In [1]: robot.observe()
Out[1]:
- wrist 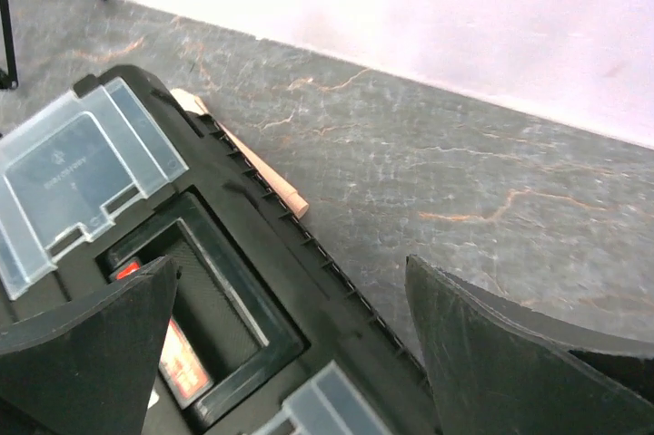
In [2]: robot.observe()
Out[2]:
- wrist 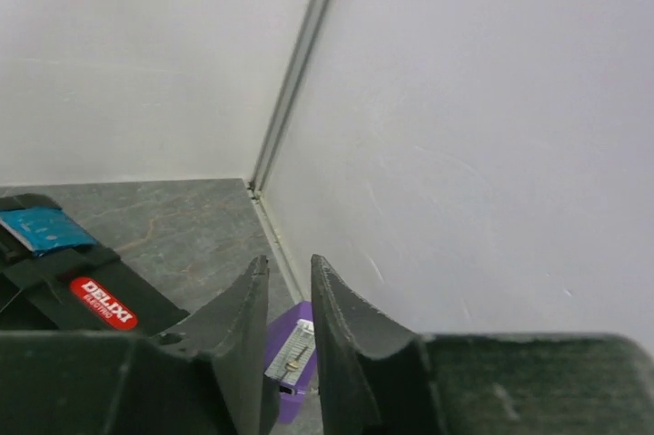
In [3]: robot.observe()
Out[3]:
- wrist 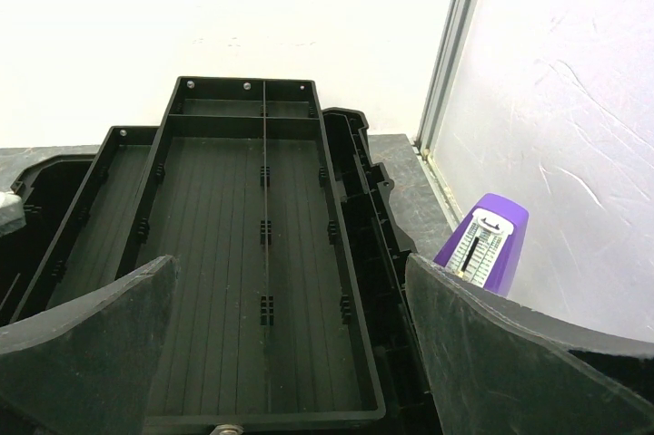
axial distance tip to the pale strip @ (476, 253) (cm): 11
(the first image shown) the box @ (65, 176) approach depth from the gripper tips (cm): 11
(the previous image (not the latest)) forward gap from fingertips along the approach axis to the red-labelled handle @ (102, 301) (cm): 10
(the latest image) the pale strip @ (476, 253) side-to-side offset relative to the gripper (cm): right by 16
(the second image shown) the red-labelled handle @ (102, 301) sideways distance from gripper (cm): left by 18
